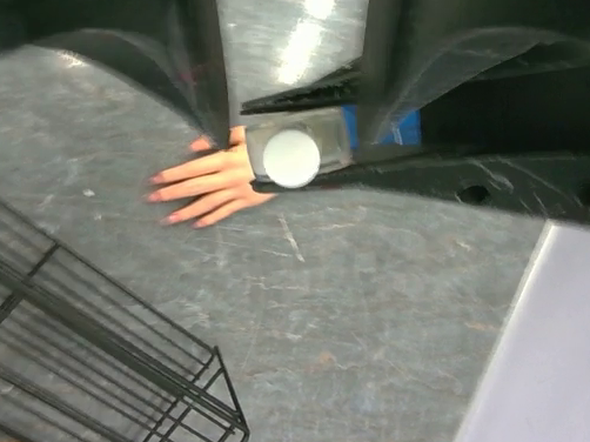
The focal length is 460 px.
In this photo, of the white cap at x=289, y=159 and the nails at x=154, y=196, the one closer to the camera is the white cap.
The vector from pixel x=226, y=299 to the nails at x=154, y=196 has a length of 14.8 cm.
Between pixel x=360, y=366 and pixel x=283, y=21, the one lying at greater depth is pixel x=360, y=366.
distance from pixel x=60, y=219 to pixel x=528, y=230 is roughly 62.7 cm
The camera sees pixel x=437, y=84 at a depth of 9.2 cm.
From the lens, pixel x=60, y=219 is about 47.1 cm away.
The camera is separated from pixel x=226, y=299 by 54.6 cm.
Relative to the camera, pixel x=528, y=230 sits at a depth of 68.5 cm.
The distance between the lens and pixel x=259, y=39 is 50.6 cm.
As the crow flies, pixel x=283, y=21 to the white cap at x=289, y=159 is 43.9 cm.
